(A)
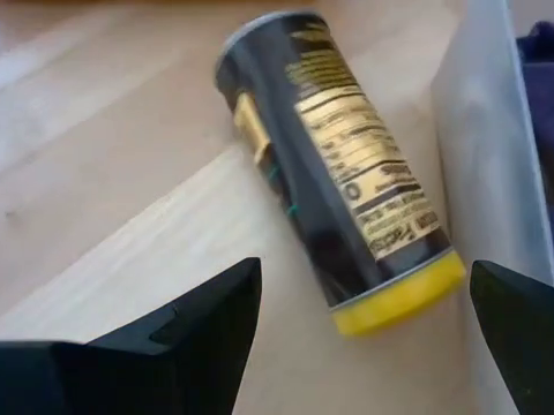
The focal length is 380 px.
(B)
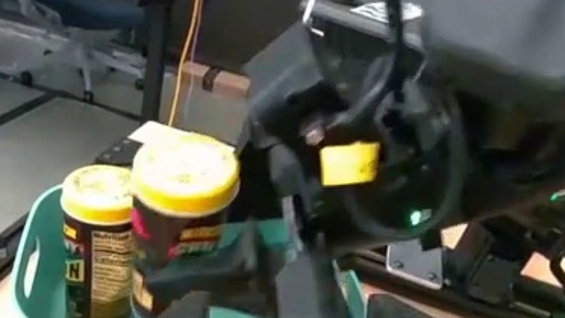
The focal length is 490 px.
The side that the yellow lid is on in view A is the right.
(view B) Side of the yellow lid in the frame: left.
